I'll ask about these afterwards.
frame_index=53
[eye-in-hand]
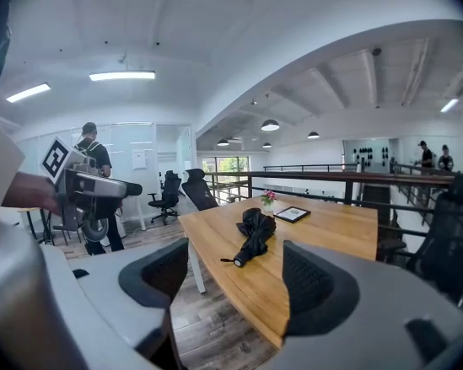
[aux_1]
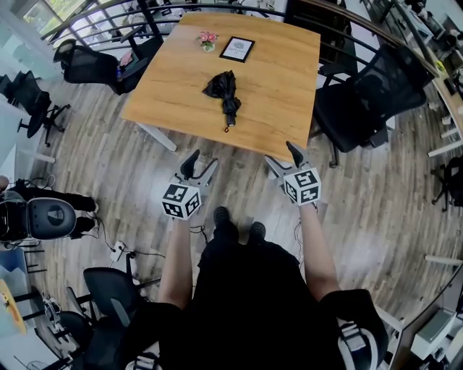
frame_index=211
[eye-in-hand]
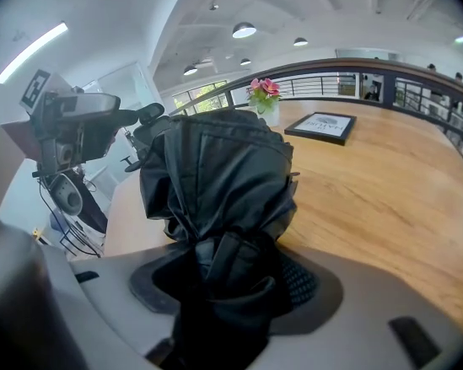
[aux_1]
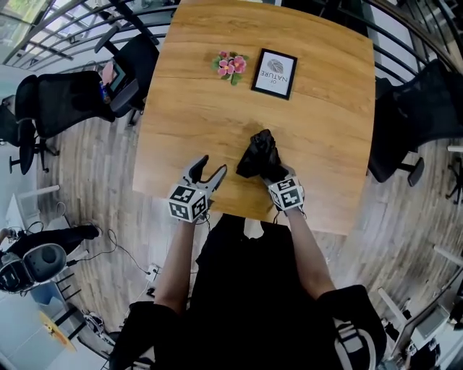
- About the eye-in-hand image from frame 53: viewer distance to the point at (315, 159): 555 cm
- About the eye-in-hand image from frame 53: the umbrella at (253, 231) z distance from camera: 50 cm
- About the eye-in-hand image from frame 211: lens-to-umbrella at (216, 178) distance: 8 cm
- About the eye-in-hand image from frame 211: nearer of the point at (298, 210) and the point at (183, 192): the point at (183, 192)
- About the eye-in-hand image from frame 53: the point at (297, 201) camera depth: 100 cm
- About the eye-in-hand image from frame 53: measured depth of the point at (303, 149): 586 cm
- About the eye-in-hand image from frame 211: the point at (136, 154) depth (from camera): 233 cm
